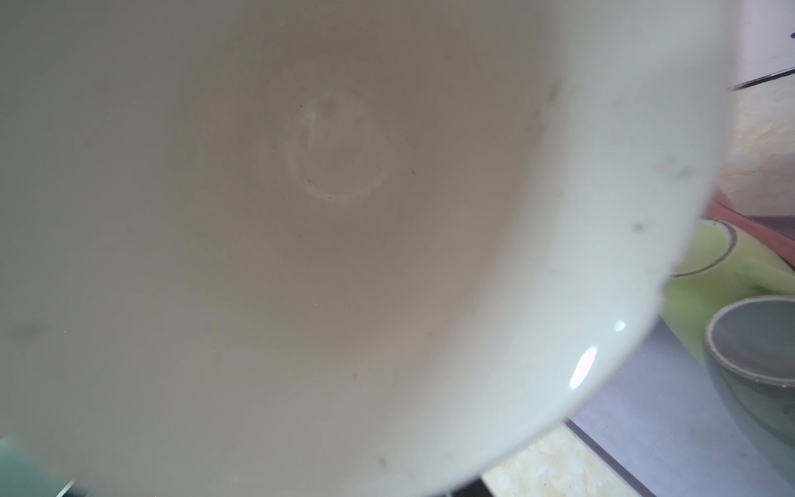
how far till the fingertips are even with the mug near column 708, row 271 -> 105 mm
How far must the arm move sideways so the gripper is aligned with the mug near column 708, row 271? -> 225 mm right
